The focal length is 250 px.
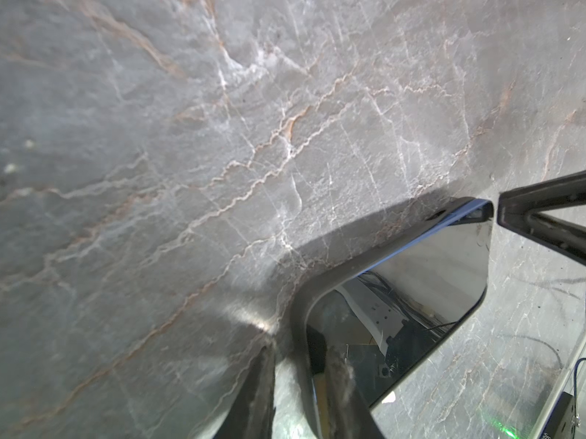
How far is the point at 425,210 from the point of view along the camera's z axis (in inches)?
5.70

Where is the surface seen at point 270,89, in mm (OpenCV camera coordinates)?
(-8, -45, 91)

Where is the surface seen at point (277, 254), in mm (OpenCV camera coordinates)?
(-6, 13, 98)

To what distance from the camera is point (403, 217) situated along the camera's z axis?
0.135m

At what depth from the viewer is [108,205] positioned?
7.0 cm

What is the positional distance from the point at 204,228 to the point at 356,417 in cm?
6.7

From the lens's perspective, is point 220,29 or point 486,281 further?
point 486,281

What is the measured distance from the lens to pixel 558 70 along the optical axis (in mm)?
238

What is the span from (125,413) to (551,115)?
381 mm

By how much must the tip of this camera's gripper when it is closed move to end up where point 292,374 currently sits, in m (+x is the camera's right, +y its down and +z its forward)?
(-0.001, 0.013, 0.012)

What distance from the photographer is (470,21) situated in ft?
0.502

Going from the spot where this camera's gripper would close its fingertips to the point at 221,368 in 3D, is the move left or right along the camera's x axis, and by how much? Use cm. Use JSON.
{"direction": "left", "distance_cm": 2.7}

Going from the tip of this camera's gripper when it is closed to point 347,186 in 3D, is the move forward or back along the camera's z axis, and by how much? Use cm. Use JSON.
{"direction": "forward", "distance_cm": 1.8}

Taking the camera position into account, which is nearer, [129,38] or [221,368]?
[129,38]

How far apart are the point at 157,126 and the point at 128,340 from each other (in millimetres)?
61

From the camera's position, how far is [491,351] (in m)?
0.209

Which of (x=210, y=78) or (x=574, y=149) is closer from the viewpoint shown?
(x=210, y=78)

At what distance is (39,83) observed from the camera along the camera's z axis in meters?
0.061

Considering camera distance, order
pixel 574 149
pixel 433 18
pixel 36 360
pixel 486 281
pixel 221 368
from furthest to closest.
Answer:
pixel 574 149 → pixel 486 281 → pixel 433 18 → pixel 221 368 → pixel 36 360

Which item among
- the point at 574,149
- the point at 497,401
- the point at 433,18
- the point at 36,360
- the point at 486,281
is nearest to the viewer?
the point at 36,360

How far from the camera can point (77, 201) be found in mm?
66

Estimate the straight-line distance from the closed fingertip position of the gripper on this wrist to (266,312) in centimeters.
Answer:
1.9

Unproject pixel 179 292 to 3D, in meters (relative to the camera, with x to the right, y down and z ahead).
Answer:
(-0.037, 0.022, 0.081)

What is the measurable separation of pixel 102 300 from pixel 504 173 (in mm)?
263

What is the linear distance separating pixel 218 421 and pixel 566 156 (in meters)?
0.402

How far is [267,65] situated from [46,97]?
6.4cm

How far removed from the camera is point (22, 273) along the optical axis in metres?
0.062
